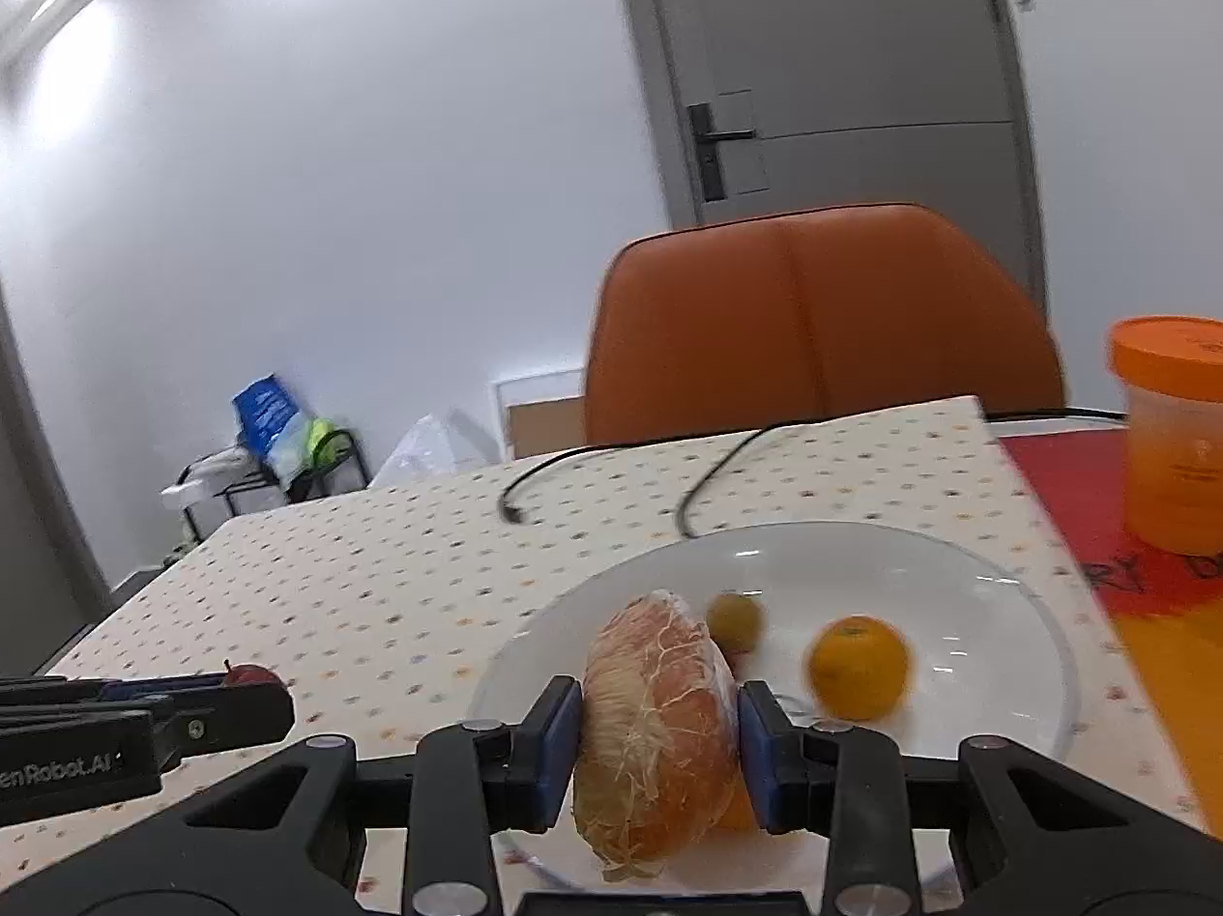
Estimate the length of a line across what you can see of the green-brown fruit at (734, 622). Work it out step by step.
Physical size ≈ 2.5 cm
Endpoints: (734, 593), (734, 654)
Size in pixels = 654 - 593 = 61 px
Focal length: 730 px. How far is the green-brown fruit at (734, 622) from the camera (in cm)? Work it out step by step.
Distance = focal length × physical size / size in pixels = 730 × 2.5 / 61 = 29.9 cm
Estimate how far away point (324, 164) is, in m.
1.620
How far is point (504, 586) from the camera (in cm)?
40.5
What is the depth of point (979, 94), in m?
1.334
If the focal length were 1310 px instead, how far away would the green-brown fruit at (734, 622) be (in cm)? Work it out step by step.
Distance = focal length × physical size / size in pixels = 1310 × 2.5 / 61 = 53.7 cm
